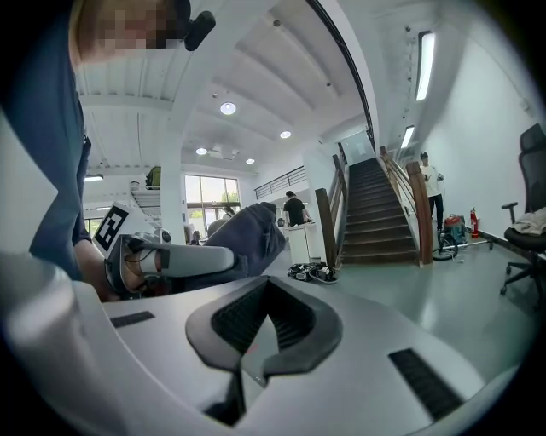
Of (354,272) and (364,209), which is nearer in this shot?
(354,272)

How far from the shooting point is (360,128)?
4768mm

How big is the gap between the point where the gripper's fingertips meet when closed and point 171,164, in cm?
196.9

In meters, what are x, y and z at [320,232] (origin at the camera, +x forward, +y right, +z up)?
(2.007, 0.785, -0.309)

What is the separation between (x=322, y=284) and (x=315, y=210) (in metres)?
1.13

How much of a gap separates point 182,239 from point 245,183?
7.84 metres

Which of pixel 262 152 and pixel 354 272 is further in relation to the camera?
pixel 262 152

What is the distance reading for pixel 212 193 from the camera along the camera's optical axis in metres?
7.31

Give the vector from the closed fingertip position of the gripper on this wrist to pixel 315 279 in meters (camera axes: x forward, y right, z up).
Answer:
(1.471, 0.589, -0.836)

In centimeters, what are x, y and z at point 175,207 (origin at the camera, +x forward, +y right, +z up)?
(137.0, -119.1, 8.1)

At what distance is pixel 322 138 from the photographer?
5823 millimetres

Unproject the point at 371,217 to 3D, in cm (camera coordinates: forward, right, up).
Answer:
(217.3, 196.2, -7.2)

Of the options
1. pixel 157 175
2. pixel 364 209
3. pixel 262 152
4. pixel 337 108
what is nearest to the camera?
pixel 157 175

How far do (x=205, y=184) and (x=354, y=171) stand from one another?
7.62 m

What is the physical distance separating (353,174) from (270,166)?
5.15 metres

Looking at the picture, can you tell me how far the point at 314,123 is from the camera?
5.48m

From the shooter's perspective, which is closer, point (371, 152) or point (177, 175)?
point (177, 175)

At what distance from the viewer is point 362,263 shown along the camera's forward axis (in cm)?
167.4

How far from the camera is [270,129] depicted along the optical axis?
19.166 ft

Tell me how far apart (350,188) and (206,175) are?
24.364 ft

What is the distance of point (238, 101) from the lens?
157.71 inches

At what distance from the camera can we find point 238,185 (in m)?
8.50

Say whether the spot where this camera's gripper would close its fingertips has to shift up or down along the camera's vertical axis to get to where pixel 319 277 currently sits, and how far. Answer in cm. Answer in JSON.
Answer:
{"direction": "down", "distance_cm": 76.4}

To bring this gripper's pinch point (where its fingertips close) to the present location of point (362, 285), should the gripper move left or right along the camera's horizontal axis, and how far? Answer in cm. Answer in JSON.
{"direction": "right", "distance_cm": 101.6}

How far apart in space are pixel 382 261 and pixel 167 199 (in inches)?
119.35

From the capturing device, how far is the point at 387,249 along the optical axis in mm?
1509

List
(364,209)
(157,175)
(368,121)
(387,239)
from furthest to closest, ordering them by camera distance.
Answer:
(368,121), (364,209), (387,239), (157,175)
